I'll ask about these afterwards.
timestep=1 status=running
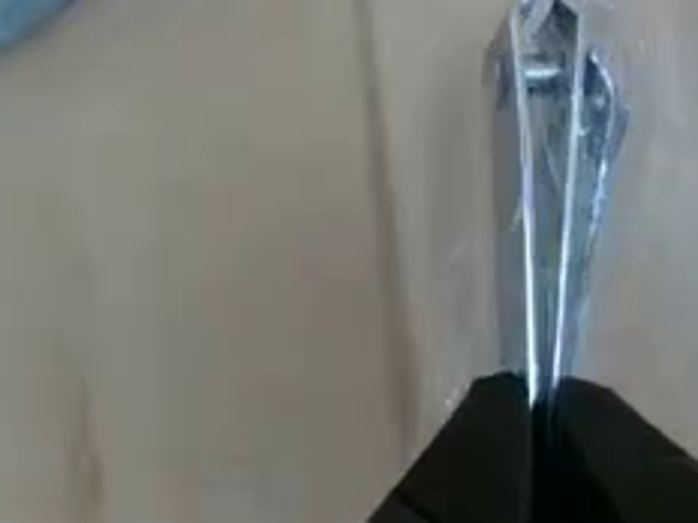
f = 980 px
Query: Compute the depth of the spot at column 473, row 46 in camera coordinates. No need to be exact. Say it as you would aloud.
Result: One hundred thirty millimetres.
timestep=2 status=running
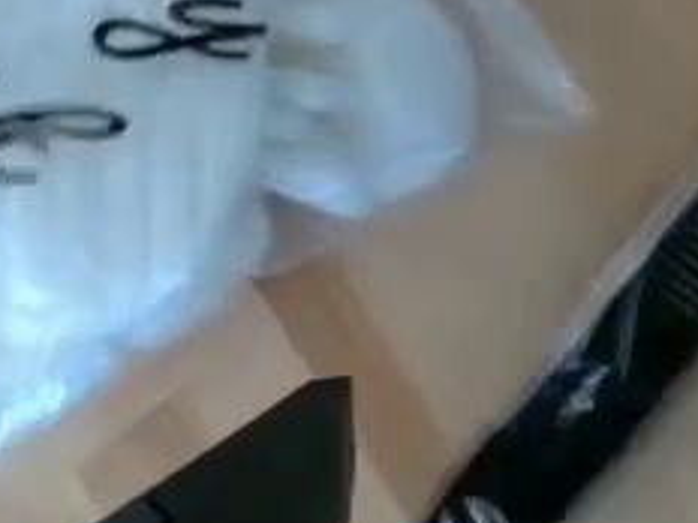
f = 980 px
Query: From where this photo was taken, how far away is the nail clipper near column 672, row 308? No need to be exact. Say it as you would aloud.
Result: One hundred thirteen millimetres.
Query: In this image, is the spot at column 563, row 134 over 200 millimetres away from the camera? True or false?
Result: False.
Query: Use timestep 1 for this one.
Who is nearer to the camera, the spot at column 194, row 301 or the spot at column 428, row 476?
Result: The spot at column 428, row 476.
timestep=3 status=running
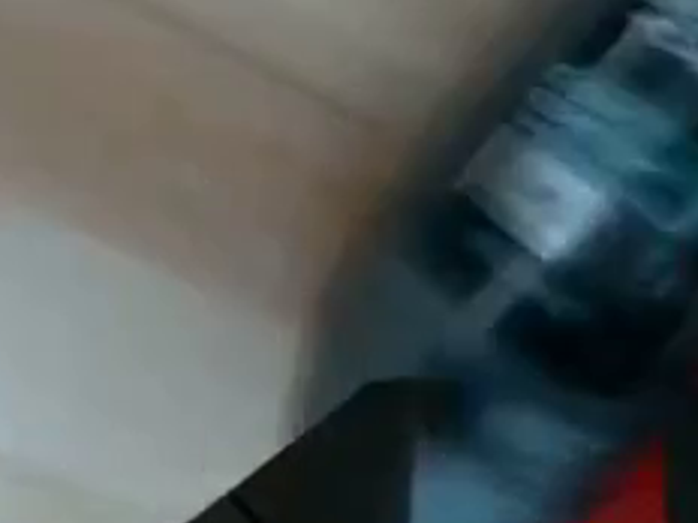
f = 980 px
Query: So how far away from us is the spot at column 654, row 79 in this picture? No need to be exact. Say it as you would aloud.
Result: Ninety-six millimetres.
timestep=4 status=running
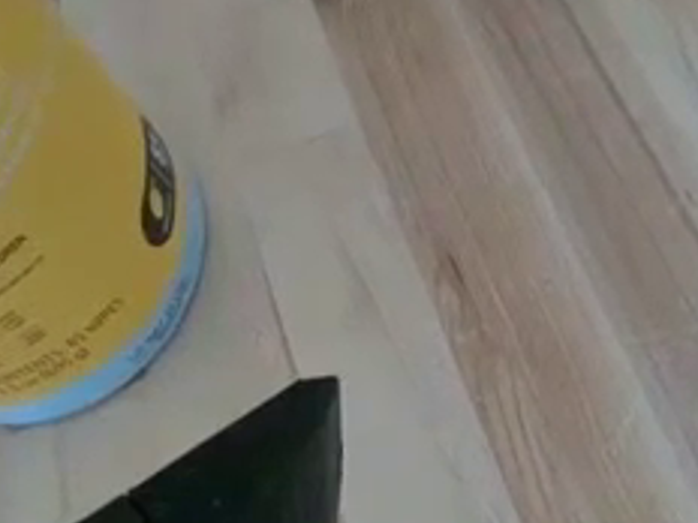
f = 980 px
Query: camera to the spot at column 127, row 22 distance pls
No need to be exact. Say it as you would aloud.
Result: Three hundred sixty-one millimetres.
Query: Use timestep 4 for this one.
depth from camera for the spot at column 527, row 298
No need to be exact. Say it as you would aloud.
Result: Two hundred seventy-six millimetres.
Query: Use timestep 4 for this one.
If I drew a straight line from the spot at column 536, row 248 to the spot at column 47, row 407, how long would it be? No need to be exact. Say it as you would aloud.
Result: One hundred forty-eight millimetres.
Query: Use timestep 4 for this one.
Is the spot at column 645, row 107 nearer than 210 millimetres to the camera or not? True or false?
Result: False.
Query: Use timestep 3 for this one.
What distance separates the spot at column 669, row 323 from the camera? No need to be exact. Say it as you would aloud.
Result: One hundred three millimetres.
